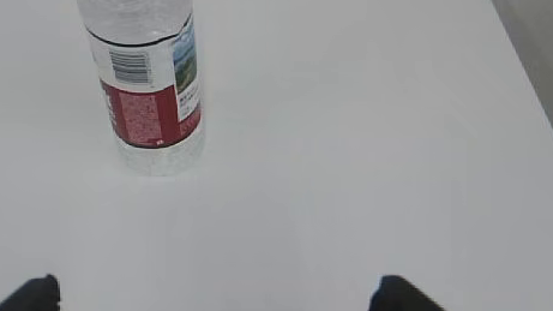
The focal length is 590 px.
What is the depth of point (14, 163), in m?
0.431
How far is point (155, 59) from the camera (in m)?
0.331
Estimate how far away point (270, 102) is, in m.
0.465
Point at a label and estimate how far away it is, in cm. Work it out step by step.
Pixel: (150, 84)
Edge pixels: (104, 94), (196, 78)
Apparent span = √((196 − 104)² + (94 − 78)²) = 93 px
Real span ≈ 5.8 cm
Depth = focal length × real span / apparent span = 590 × 5.8 / 93 = 36.8 cm
